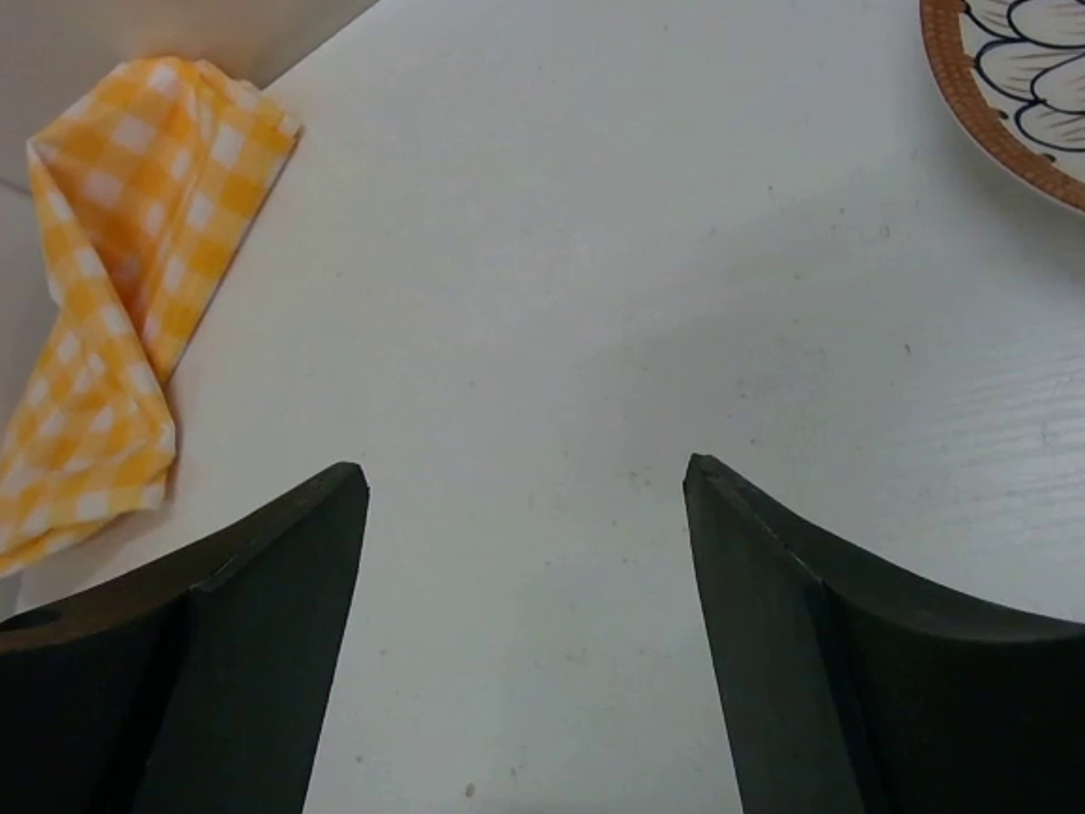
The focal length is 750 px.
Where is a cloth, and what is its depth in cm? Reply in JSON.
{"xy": [153, 177], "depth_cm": 61.7}
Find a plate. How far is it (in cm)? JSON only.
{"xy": [1033, 8], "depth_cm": 23.0}
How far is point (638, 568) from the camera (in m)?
0.278
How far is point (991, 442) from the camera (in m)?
0.220
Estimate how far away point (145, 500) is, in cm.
48.9
